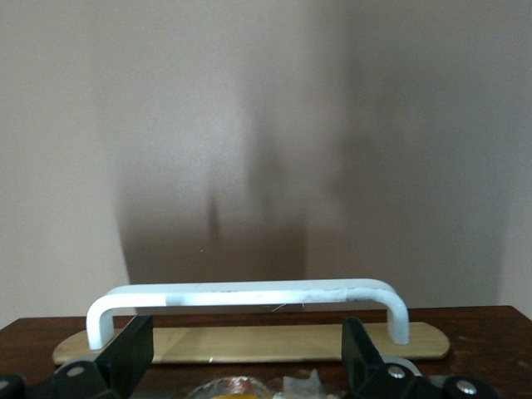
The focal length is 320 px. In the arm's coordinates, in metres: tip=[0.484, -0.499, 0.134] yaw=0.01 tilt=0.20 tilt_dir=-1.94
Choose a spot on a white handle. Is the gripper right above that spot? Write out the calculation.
White handle: at (350, 290)
Spot straight below the gripper: (268, 227)
Offset right in the image: about 0.051 m
Offset up in the image: about 0.018 m (measured parallel to the ground, though from here the point appears below the landing spot)
Image right, in the arm's axes = (cos(yaw), sin(yaw)) = (cos(0.01), sin(0.01)) = (1.000, 0.010)
Image up, in the arm's axes = (-sin(yaw), cos(yaw)) = (-0.010, 1.000)
Move = offset right * image right + offset up * image up = 0.051 * (1.000, 0.010) + 0.018 * (-0.010, 1.000) = (0.051, 0.019) m
Target = tip + move = (0.484, -0.499) + (0.051, 0.019) = (0.535, -0.480) m
Length of the move = sqrt(0.051^2 + 0.019^2) = 0.054 m
Lined up (within 0.02 m)? 0.054 >= 0.02, so no
